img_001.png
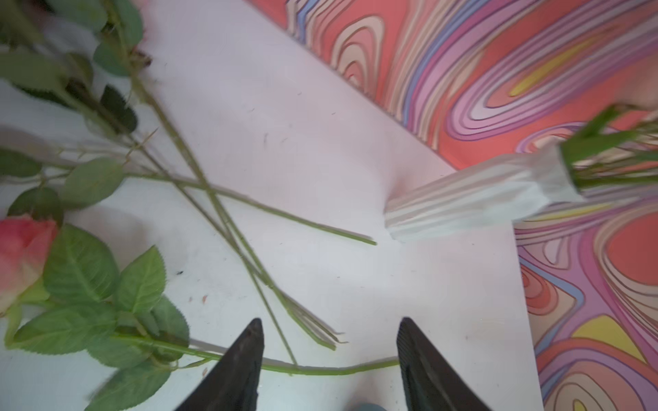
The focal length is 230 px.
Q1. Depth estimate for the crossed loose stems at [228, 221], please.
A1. 26.8 cm from the camera.

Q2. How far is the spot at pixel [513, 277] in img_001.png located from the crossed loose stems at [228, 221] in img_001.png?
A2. About 76.0 cm.

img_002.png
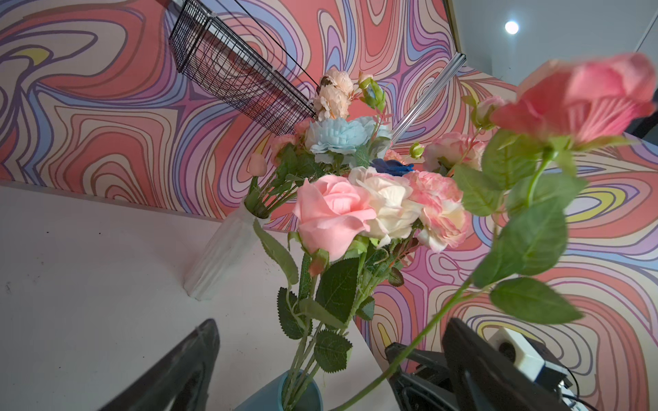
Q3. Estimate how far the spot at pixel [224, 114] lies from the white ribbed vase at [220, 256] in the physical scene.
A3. I'd say 34.4 cm.

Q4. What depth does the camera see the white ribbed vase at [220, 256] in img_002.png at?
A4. Roughly 47.5 cm from the viewpoint.

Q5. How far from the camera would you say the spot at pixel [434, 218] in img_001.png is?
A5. I'd estimate 34.3 cm.

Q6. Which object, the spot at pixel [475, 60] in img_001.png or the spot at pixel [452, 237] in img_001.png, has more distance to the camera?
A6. It would be the spot at pixel [452, 237] in img_001.png.

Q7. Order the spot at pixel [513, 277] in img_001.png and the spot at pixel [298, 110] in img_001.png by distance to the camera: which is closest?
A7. The nearer one is the spot at pixel [298, 110] in img_001.png.

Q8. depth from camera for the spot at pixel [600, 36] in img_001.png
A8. Depth: 37.1 cm.

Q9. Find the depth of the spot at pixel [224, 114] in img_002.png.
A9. Its depth is about 59.7 cm.

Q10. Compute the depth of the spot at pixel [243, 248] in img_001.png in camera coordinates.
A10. Somewhere near 27.1 cm.

